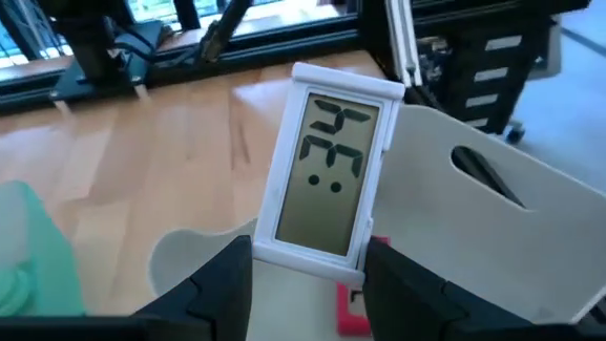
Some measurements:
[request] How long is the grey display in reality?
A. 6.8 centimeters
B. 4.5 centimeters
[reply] B. 4.5 centimeters
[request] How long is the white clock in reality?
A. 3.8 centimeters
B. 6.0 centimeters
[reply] B. 6.0 centimeters
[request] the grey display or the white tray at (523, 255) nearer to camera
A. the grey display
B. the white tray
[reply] A. the grey display
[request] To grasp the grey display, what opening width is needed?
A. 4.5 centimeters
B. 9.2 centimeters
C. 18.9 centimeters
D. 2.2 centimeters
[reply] D. 2.2 centimeters
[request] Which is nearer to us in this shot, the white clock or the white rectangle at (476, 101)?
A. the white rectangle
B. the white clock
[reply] B. the white clock
